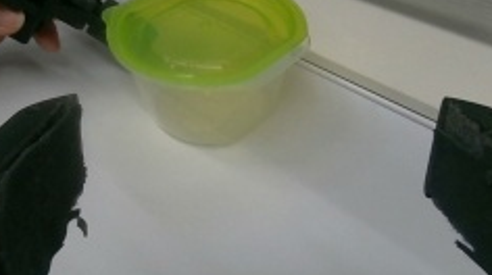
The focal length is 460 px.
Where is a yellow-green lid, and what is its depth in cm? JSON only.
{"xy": [209, 28], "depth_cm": 27.3}
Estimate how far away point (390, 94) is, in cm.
27.3
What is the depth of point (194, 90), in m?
0.23
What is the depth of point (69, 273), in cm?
20.8
